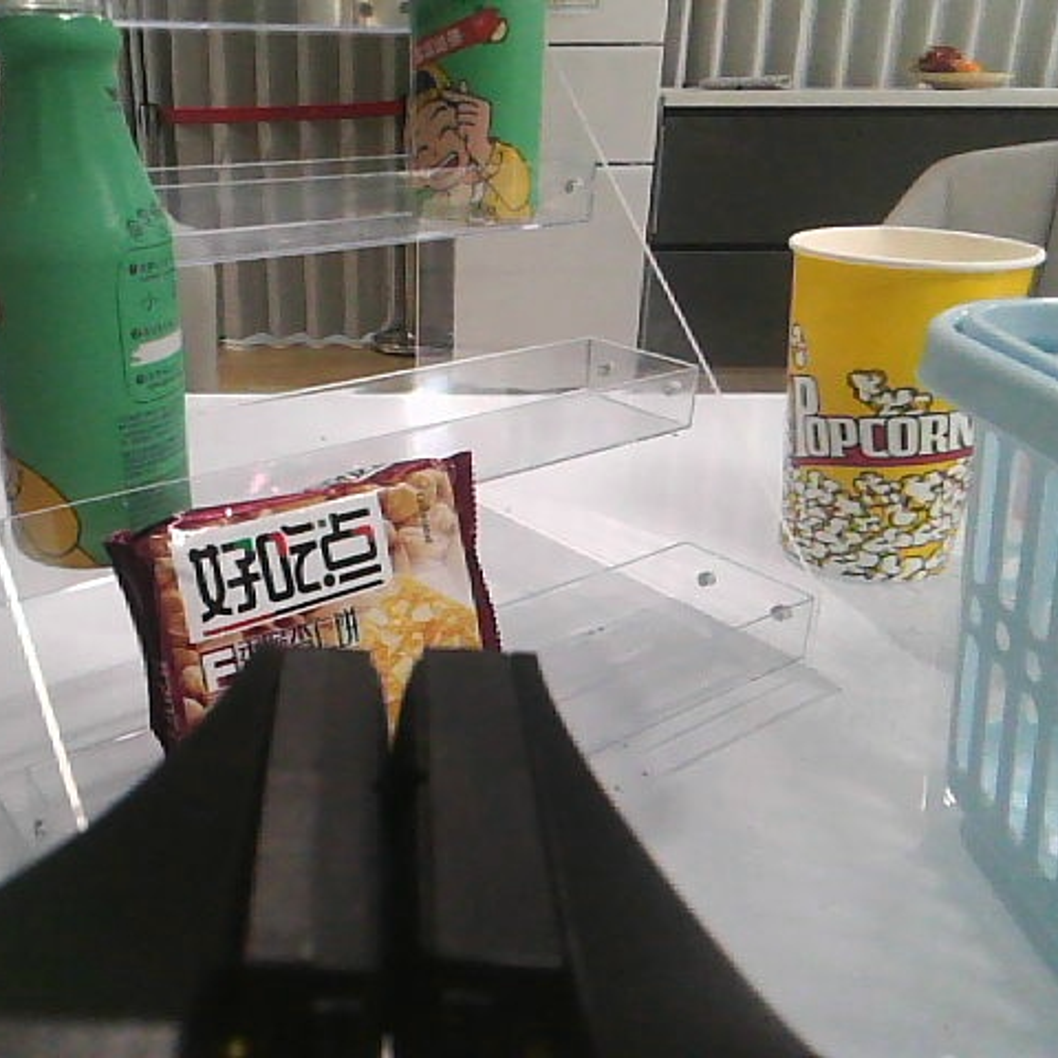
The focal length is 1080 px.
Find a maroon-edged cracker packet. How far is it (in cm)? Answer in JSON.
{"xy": [320, 598], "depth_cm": 36.9}
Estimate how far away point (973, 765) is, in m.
0.382
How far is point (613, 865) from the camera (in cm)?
8.1
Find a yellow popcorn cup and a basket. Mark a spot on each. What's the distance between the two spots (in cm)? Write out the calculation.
Yellow popcorn cup: pixel (891, 397), depth ~ 54.6 cm
Basket: pixel (1023, 574), depth ~ 33.5 cm
Offset across the image ~ 8.9 cm
Depth offset = 54.6 - 33.5 = 21.1 cm
Total distance = sqrt(offset across the image**2 + depth offset**2) = sqrt(8.9**2 + 21.1**2) = 22.9 cm
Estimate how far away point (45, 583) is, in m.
0.378
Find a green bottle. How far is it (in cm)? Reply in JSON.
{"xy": [80, 287], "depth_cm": 34.5}
